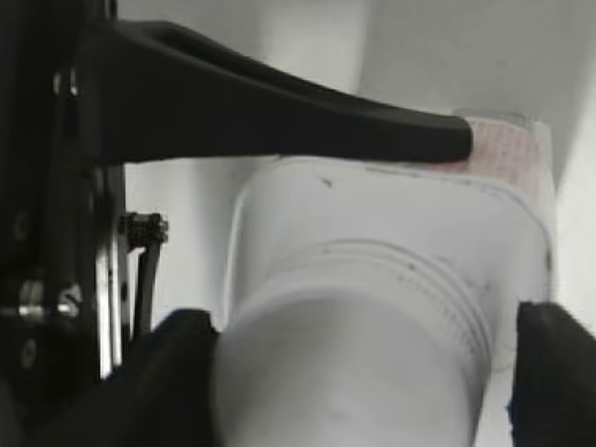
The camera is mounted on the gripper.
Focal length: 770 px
Tell me the distance from the viewpoint to the cap near x=347, y=421. Reply in plain English.
Answer: The camera is separated from the cap near x=347, y=421 by 0.11 meters.
Tell me the distance from the viewpoint to pixel x=14, y=333. Reply in plain English.
Answer: The camera is separated from pixel x=14, y=333 by 0.15 meters.
Tell me the distance from the viewpoint to pixel x=479, y=190. Reply in plain English.
Answer: The camera is separated from pixel x=479, y=190 by 0.13 meters.
Tell me the distance from the viewpoint to pixel x=556, y=41. Reply in plain English.
Answer: The camera is separated from pixel x=556, y=41 by 0.20 meters.
Tell me the distance from the viewpoint to pixel x=232, y=385. Reply in plain English.
Answer: The camera is separated from pixel x=232, y=385 by 0.11 meters.
